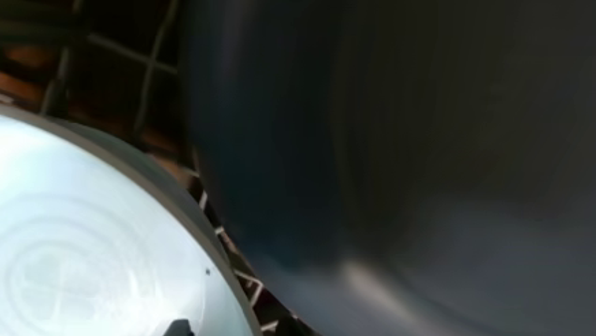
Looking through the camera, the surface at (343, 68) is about 3.9 inches away.
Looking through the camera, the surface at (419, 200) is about 4.2 inches away.
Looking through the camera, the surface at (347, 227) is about 4.3 inches away.
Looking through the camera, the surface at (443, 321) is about 4.6 inches away.
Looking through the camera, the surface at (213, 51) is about 4.2 inches away.
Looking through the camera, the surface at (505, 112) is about 4.0 inches away.
